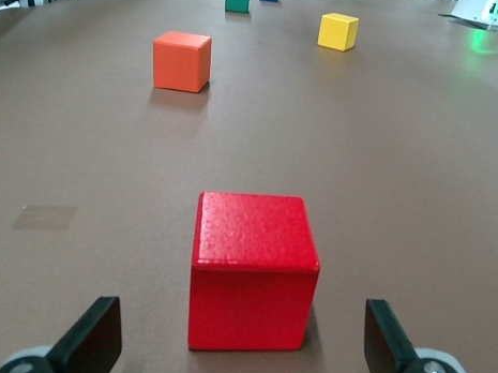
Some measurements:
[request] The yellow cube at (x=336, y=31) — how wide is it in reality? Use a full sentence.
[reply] To grasp the yellow cube at (x=336, y=31), the gripper must open about 2.4in.
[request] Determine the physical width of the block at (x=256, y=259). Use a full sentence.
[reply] To fit around the block at (x=256, y=259), the fingers should spread 1.9in.
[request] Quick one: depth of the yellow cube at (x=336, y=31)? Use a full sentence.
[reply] The yellow cube at (x=336, y=31) lies at roughly 26.5in from the camera.
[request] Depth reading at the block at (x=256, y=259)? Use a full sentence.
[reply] The z-distance from the camera to the block at (x=256, y=259) is 6.2in.
